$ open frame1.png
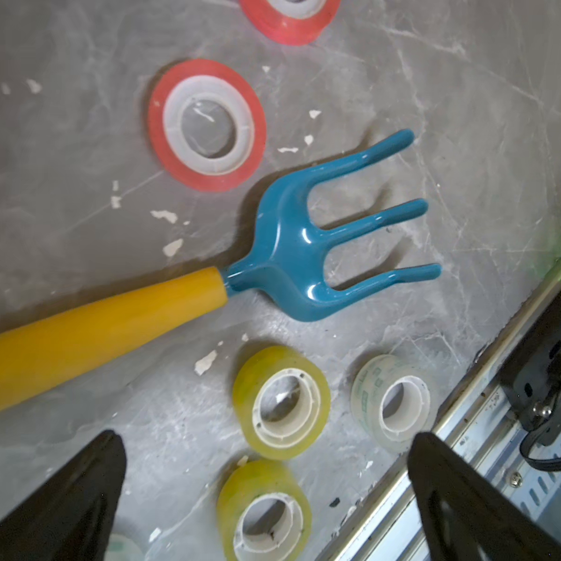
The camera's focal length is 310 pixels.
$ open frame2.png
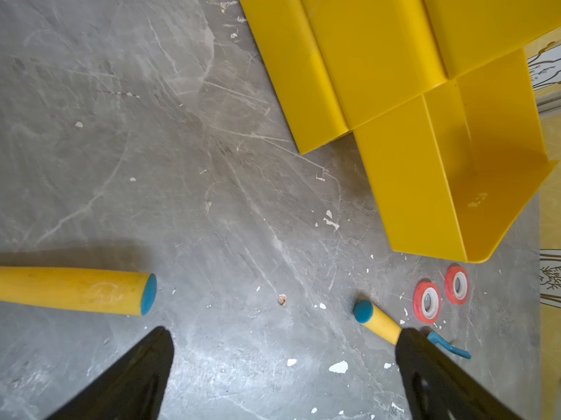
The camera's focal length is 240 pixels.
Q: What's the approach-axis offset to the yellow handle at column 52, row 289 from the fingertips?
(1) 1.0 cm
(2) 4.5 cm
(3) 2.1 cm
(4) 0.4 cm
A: 2
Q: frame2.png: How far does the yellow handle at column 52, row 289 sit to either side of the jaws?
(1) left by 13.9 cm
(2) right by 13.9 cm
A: 1
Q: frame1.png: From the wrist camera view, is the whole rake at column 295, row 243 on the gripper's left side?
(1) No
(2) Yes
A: 1
